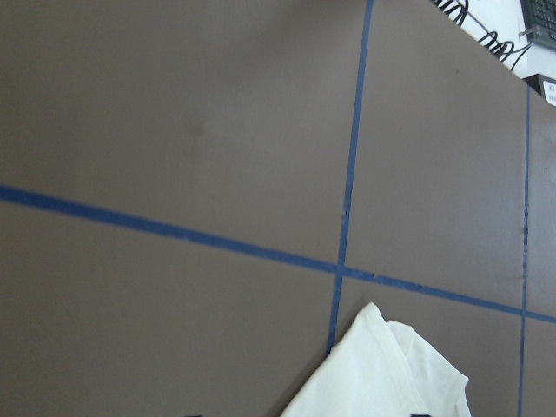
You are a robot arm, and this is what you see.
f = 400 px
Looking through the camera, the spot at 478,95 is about 23.7 inches away.
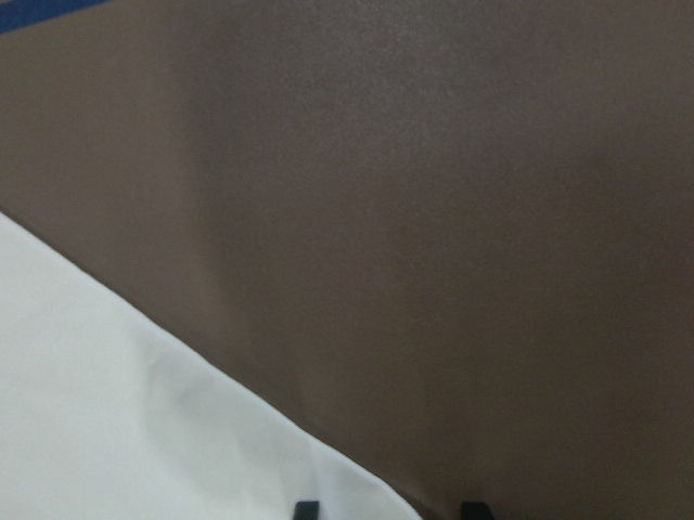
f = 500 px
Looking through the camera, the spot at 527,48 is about 5.9 inches away.
